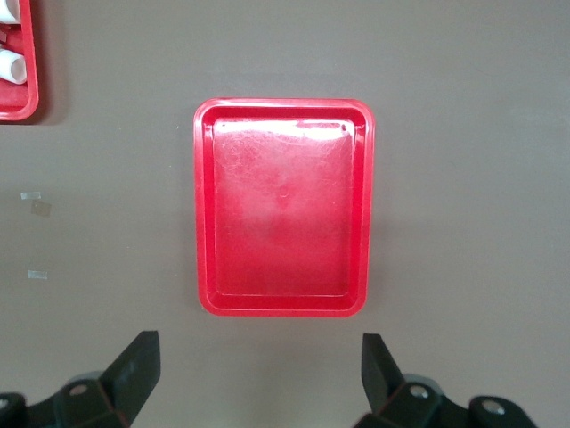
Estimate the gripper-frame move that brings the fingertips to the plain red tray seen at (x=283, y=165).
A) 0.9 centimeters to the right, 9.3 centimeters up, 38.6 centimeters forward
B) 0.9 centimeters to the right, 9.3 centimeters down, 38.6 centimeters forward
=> A
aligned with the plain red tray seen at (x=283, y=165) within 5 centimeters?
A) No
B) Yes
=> A
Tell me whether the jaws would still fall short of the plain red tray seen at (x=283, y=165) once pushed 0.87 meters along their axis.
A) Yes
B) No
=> B
